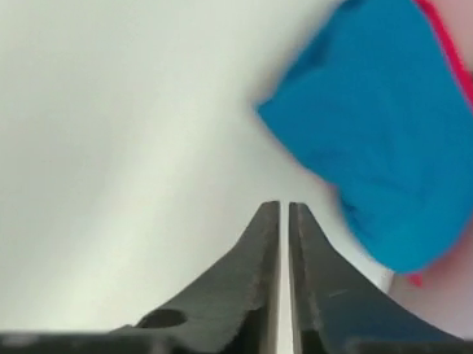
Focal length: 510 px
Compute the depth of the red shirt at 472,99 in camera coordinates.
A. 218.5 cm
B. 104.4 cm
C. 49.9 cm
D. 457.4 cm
C
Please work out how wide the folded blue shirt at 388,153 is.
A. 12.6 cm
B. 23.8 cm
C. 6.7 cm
B
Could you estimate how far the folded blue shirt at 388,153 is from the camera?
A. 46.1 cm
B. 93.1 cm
A
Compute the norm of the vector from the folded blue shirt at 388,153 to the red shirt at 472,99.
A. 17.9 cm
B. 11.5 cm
B
